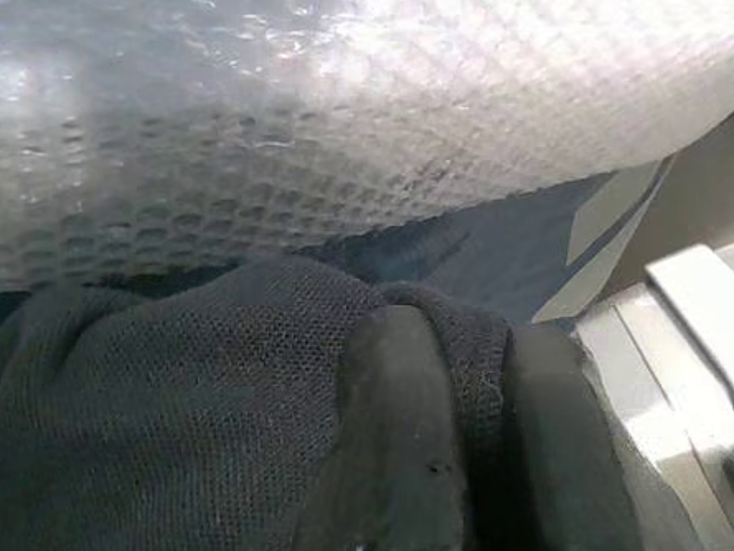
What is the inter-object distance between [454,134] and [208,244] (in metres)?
0.079

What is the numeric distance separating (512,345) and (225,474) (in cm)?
4.6

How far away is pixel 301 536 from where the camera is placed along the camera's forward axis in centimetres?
6.3

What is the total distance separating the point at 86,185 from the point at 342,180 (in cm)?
7.1

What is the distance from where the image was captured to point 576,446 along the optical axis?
0.061 meters

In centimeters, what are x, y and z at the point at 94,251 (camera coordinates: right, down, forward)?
(-6.8, -0.6, 17.2)

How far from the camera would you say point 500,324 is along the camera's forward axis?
8.8 centimetres

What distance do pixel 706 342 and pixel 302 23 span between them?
9.4 cm

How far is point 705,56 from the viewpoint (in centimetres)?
24.6

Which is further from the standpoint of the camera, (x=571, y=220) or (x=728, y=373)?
(x=571, y=220)

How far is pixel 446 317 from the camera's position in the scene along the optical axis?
0.300 feet

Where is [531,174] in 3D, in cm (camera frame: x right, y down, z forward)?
(7.0, -4.3, 27.8)

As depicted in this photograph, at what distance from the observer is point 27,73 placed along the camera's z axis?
11.6 cm

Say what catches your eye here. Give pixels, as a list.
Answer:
- dark mesh garment (149, 444)

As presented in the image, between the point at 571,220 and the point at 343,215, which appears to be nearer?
the point at 343,215

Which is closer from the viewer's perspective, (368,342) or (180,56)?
(368,342)

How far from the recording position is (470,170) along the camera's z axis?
0.233m

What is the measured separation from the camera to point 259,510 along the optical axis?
9.3 cm
